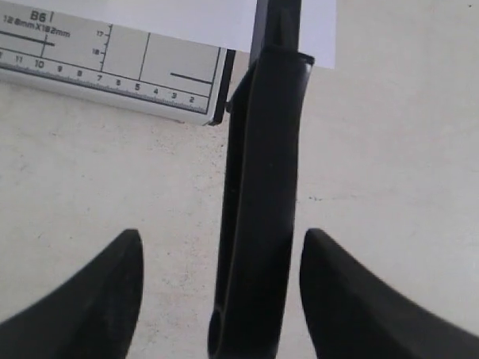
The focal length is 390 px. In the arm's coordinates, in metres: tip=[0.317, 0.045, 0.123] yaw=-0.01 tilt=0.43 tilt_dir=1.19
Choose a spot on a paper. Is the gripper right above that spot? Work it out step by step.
Paper: pixel (205, 10)
Spot straight below the gripper: (223, 256)
Offset right in the image ≈ 0.005 m (measured in the arm's xy plane; from this camera angle, the point appears left of the landing spot)
Offset up in the image ≈ 0.117 m
Image right, in the arm's axes = (cos(yaw), sin(yaw)) = (cos(-0.01), sin(-0.01)) = (1.000, -0.010)
Image up, in the arm's axes = (-sin(yaw), cos(yaw)) = (0.010, 1.000)
Move = offset right × image right + offset up × image up = 0.005 × (1.000, -0.010) + 0.117 × (0.010, 1.000) = (0.006, 0.117) m
Target = tip + move = (0.317, 0.045) + (0.006, 0.117) = (0.323, 0.162) m
Length of the move = √(0.006² + 0.117²) = 0.117 m
Lined up (within 0.02 m)? 0.117 ≥ 0.02, so no
